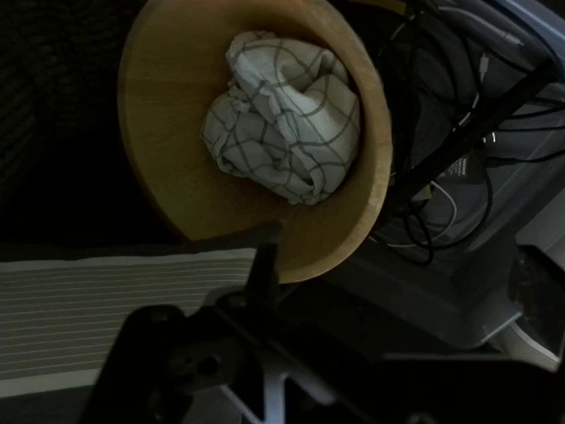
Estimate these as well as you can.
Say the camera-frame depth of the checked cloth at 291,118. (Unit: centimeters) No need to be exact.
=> about 45 cm
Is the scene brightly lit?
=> No, it's quite dark.
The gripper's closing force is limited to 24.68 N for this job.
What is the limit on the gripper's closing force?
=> The closing force is limited to 24.68 N.
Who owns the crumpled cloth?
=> Can't tell from the photo.
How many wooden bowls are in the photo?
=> There is one wooden bowl.
